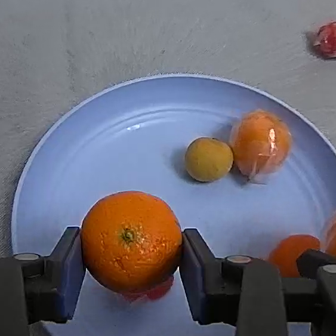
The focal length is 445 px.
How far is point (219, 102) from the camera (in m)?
0.286
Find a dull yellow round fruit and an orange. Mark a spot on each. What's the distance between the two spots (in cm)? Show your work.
Dull yellow round fruit: pixel (208, 158), depth ≈ 25.7 cm
Orange: pixel (131, 247), depth ≈ 13.1 cm
Gap in the image plane ≈ 4.8 cm
Depth gap = 25.7 - 13.1 = 12.6 cm
Total distance = √(gap in the image plane² + depth gap²) = √(4.8² + 12.6²) = 13.5 cm
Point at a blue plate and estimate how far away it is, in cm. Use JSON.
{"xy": [88, 145], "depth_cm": 27.0}
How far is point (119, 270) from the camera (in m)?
0.129
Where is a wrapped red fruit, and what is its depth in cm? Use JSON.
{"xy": [332, 39], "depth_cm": 33.1}
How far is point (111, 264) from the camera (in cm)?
13.0
